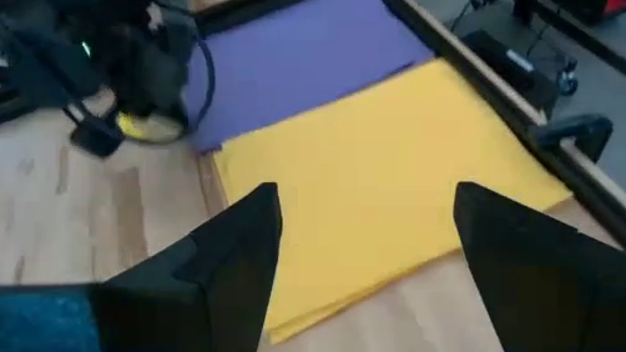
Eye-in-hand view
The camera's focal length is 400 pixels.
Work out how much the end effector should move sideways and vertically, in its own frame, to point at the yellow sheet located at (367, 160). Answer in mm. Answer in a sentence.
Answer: Move the gripper 21 millimeters to the right and 131 millimeters down.
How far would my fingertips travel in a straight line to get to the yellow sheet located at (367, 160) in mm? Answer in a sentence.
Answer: I'd put it at 342 millimeters.
